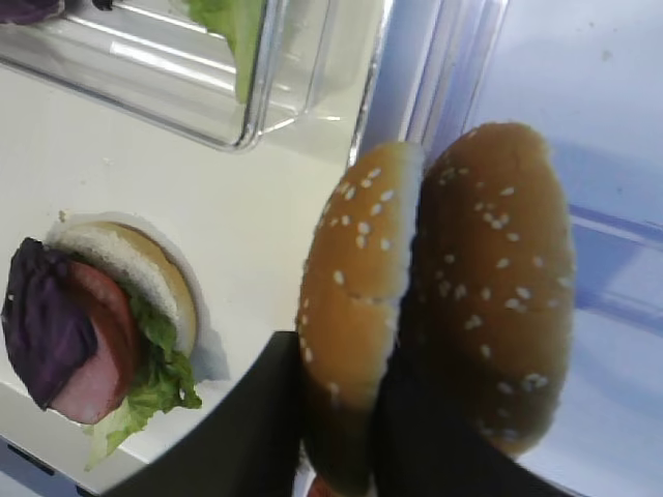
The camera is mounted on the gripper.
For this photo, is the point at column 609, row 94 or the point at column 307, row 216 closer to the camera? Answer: the point at column 609, row 94
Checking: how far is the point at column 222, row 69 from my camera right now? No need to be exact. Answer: about 20 cm
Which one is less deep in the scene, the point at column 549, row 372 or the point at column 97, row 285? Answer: the point at column 549, row 372
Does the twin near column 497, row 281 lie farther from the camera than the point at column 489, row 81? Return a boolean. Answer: false
